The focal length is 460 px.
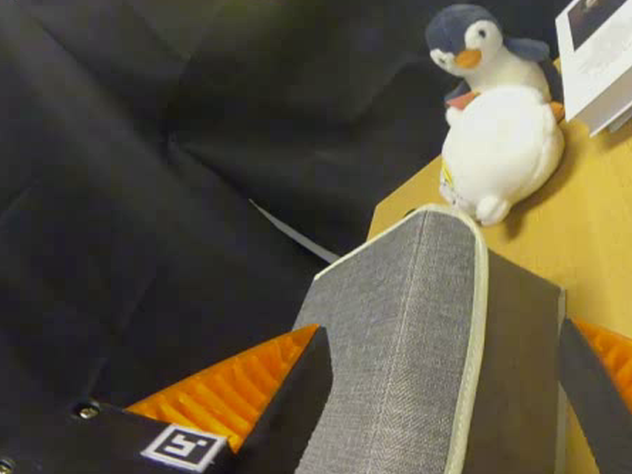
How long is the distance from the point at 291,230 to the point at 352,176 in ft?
0.957

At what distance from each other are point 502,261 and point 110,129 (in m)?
1.099

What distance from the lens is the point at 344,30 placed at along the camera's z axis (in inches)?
32.12

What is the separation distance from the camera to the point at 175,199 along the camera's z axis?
1.149 meters

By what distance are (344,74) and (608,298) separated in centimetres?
73.6

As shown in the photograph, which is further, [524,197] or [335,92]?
[335,92]

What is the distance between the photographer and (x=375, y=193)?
1.130m

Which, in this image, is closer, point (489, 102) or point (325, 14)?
point (489, 102)

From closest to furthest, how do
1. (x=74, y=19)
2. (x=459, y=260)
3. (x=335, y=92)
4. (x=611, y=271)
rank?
(x=459, y=260)
(x=611, y=271)
(x=335, y=92)
(x=74, y=19)

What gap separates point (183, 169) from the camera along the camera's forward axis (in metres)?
1.191

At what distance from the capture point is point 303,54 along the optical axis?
893mm

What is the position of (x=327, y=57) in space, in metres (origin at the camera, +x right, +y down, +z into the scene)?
(0.010, -0.411, 0.880)

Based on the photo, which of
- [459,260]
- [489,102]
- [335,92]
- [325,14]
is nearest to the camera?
[459,260]

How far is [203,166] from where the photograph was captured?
122.0 cm

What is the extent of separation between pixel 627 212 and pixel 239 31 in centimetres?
85.7

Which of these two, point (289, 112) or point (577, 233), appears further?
point (289, 112)

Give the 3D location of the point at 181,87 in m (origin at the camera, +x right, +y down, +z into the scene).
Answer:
(-0.357, -0.404, 1.087)

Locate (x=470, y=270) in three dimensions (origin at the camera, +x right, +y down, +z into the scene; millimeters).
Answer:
(101, 28, 300)

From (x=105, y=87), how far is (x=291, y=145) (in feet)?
1.923

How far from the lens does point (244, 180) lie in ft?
4.017

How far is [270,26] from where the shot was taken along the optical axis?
34.15 inches

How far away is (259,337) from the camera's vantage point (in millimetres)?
1107

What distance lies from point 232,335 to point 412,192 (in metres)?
0.572
